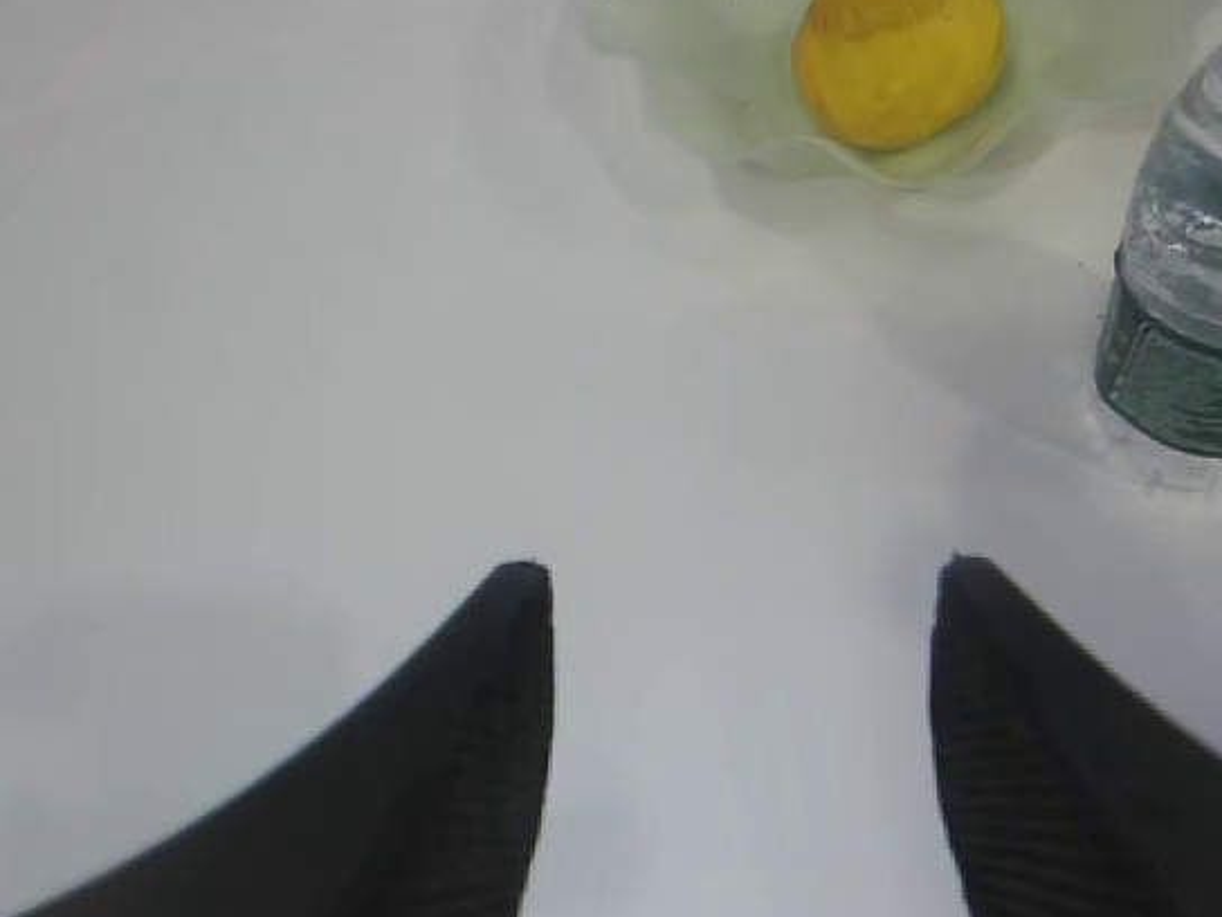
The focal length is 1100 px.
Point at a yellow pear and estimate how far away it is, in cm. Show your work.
Pixel: (897, 30)
Edges: (804, 16), (1006, 51)
Size in the image = √((1006 - 804)² + (51 - 16)²) = 205 px
Physical size ≈ 7.0 cm
Depth = focal length × physical size / size in the image = 1100 × 7.0 / 205 = 37.6 cm
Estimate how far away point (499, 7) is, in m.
0.486
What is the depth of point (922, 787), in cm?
29.5
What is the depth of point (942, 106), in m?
0.377
